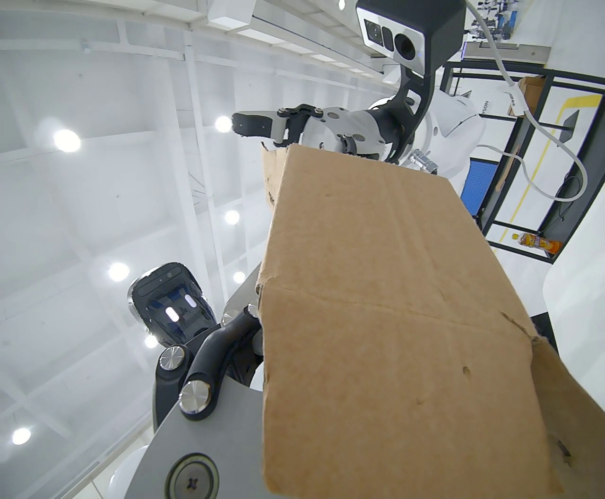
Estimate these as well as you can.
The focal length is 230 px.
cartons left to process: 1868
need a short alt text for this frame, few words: Cardboard box close to robot arms
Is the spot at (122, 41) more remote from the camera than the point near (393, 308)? yep
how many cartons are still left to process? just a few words 1868 cartons
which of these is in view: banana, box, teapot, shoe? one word box
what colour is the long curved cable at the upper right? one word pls White
